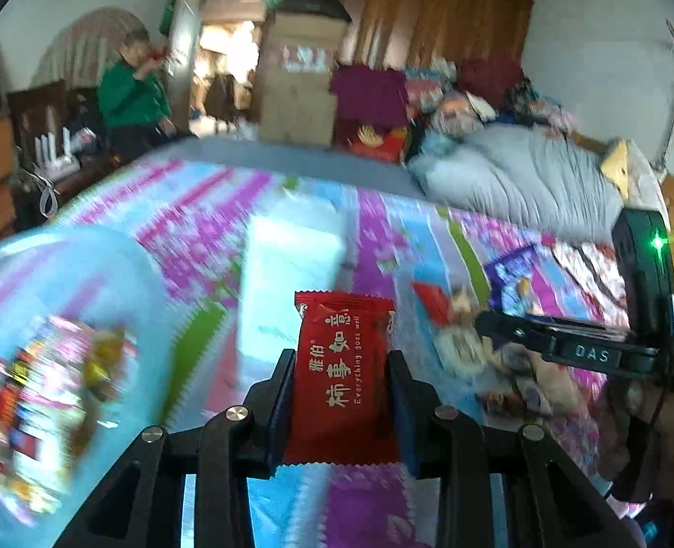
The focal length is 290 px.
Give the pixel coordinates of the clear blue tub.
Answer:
[60,271]

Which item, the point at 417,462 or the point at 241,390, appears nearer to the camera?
the point at 417,462

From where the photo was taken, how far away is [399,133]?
1.557 m

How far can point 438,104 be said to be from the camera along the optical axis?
4.801ft

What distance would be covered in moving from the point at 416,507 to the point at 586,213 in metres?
1.057

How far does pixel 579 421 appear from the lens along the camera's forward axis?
276 mm

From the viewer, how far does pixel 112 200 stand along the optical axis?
0.529 meters

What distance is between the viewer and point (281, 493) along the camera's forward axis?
18.3 cm

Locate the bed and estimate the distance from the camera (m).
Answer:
(371, 515), 0.182 m

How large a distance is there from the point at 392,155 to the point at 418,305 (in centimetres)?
141.0

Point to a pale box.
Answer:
(290, 262)

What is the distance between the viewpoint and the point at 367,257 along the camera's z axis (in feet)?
1.743

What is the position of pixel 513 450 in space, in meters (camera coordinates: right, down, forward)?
(0.047, 0.047, 0.058)

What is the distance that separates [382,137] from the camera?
1.575 metres

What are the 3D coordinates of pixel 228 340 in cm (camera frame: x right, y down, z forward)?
(-12.4, 7.5, 31.5)

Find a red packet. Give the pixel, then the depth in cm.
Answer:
(344, 375), 10.0 cm

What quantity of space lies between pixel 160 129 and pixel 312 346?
173.5cm

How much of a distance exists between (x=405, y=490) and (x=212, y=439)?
22.9 centimetres

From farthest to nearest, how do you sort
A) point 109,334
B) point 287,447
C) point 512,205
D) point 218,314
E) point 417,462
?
1. point 512,205
2. point 218,314
3. point 109,334
4. point 287,447
5. point 417,462

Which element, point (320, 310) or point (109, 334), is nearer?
point (320, 310)

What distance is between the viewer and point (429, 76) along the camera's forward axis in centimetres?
143.6
